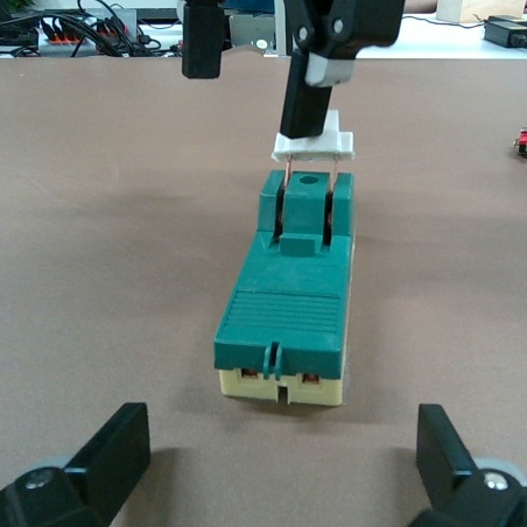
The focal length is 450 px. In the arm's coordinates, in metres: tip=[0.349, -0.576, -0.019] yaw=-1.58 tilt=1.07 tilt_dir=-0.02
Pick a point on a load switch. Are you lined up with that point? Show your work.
Load switch: at (283, 308)
Going straight down, the gripper lands at: (284, 431)
Gap right in the image ≈ 0.001 m
Gap up in the image ≈ 0.023 m
Image right, in the arm's axes = (cos(yaw), sin(yaw)) = (cos(-1.58), sin(-1.58)) = (-0.009, -1.000)
Image up, in the arm's axes = (-sin(yaw), cos(yaw)) = (1.000, -0.009)
Move = gap right × image right + gap up × image up = 0.001 × (-0.009, -1.000) + 0.023 × (1.000, -0.009) = (0.023, -0.001) m
Target = tip + move = (0.349, -0.576) + (0.023, -0.001) = (0.372, -0.577) m
Length of the move = √(0.023² + (-0.001)²) = 0.023 m
Lined up (within 0.02 m)? 0.023 ≥ 0.02, so no
